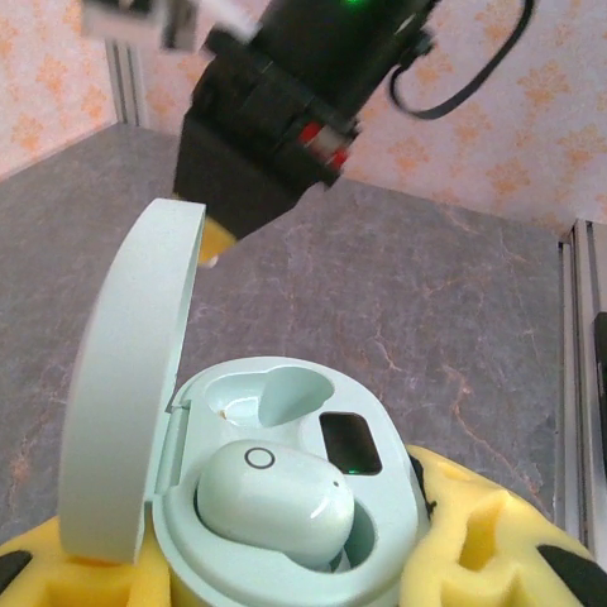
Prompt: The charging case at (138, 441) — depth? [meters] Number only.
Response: 0.054

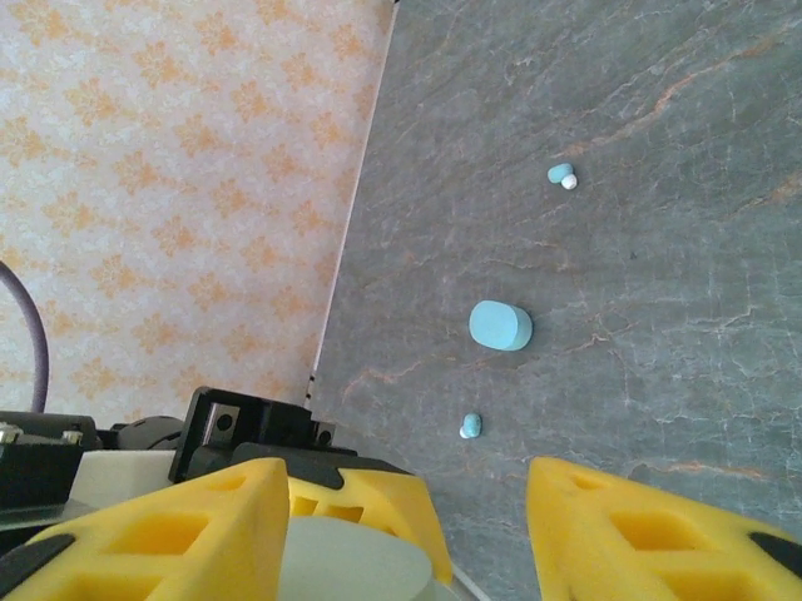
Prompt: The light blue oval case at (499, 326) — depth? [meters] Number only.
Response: 0.424

